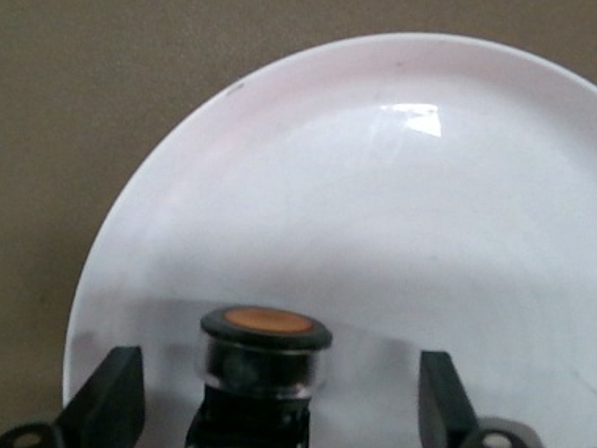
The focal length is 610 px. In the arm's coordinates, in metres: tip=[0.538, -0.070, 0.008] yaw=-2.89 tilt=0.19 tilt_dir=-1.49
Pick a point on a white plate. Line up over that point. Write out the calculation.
White plate: pixel (418, 191)
Going straight down, the gripper lands at: (285, 377)
Gap right in the picture ≈ 0.039 m
Gap up in the picture ≈ 0.050 m
Picture right, in the arm's axes = (cos(yaw), sin(yaw)) = (cos(-2.89), sin(-2.89)) = (-0.969, -0.249)
Picture up, in the arm's axes = (-sin(yaw), cos(yaw)) = (0.249, -0.969)
Move = gap right · picture right + gap up · picture up = 0.039 · (-0.969, -0.249) + 0.050 · (0.249, -0.969) = (-0.025, -0.058) m
New position = tip + move = (0.538, -0.070) + (-0.025, -0.058) = (0.513, -0.128) m
Distance to move = √((-0.025)² + (-0.058)²) = 0.063 m
Lined up already (within 0.02 m)? 0.063 ≥ 0.02, so no
